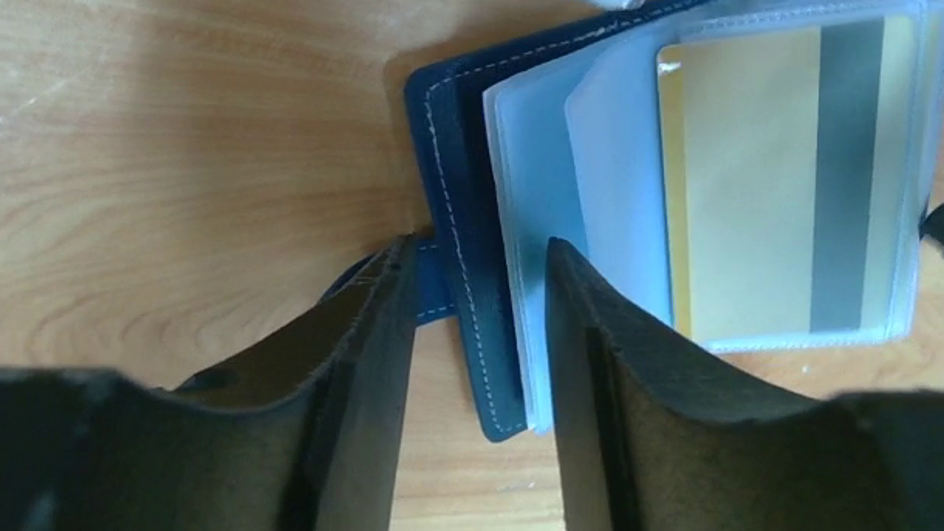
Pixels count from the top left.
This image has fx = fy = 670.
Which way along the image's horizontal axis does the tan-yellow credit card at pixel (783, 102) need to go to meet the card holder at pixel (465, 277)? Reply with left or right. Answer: left
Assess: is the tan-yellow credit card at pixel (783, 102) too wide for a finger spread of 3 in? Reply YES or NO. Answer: NO
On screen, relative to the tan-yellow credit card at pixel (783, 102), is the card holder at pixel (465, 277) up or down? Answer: down
